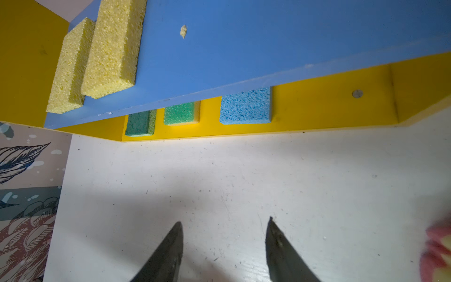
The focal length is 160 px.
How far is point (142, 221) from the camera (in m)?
0.324
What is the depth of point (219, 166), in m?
0.263
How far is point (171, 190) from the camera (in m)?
0.302
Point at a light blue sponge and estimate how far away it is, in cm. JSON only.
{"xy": [246, 107], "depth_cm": 22.7}
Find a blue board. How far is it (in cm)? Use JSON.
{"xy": [252, 44], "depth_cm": 10.1}
